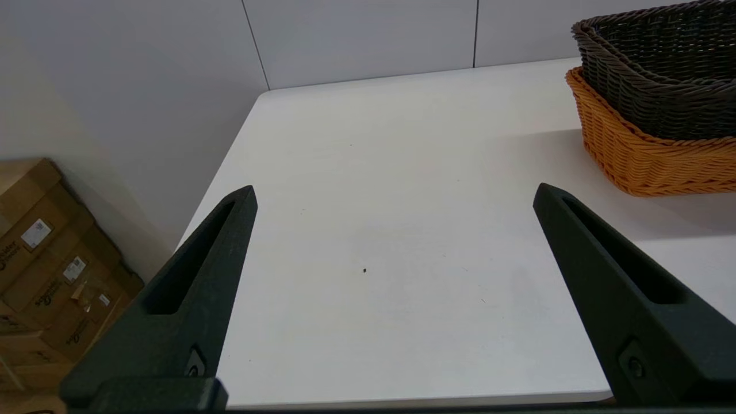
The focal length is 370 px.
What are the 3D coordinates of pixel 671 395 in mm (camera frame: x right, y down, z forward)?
(53, 33, 66)

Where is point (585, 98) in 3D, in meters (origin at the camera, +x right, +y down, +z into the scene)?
(0.236, -0.127, 0.412)

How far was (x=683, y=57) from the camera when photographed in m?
0.452

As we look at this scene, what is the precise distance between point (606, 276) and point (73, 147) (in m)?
1.036

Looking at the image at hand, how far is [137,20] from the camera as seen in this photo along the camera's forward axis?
62.7 centimetres

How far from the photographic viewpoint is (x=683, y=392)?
6.3cm

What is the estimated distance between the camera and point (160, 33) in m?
0.641

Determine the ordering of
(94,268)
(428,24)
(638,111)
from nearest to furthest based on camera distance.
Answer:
(638,111) → (428,24) → (94,268)

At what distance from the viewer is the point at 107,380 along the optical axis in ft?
0.195

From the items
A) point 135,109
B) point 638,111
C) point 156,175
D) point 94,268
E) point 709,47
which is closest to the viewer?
point 638,111

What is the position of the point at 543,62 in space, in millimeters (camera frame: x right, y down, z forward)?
(310, -272, 672)

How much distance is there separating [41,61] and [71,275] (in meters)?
0.516

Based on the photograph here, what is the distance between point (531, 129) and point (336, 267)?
0.344 metres

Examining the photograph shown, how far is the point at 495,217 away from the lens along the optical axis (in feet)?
1.323

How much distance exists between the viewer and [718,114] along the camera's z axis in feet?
1.058

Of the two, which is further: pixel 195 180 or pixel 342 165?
pixel 195 180

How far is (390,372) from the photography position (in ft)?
0.955

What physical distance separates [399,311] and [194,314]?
270mm

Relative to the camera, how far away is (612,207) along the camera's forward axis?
39.7cm

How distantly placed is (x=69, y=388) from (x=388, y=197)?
1.289ft

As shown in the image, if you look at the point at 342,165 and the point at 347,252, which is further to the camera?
the point at 342,165

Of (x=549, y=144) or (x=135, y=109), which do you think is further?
(x=135, y=109)

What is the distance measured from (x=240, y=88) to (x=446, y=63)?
39.2 centimetres
